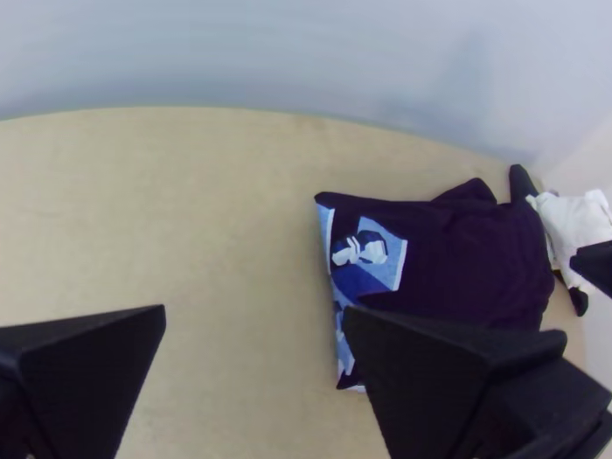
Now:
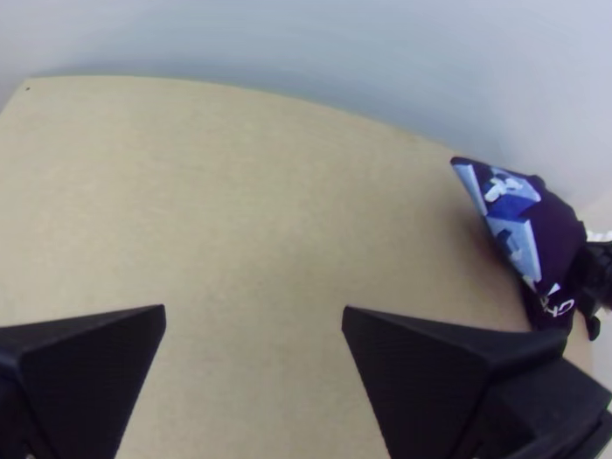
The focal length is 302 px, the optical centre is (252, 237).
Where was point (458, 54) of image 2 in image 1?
[363, 12]
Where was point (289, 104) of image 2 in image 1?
[160, 115]
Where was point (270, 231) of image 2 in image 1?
[125, 275]
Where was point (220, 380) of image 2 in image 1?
hidden
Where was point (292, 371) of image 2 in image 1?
[163, 431]
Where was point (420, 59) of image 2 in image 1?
[314, 28]
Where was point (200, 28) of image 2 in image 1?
[57, 55]
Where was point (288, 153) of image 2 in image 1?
[150, 176]
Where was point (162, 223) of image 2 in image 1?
[24, 281]
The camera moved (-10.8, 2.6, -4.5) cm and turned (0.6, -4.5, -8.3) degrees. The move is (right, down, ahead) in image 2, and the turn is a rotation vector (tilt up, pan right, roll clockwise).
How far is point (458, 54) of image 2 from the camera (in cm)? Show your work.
Same point in image 1: (363, 12)
Lens distortion: too large to triangulate
Depth by eye ≈ 28.8 cm
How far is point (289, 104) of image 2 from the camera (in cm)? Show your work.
Same point in image 1: (160, 115)
Lens distortion: too large to triangulate
Depth by eye ≈ 36.5 cm
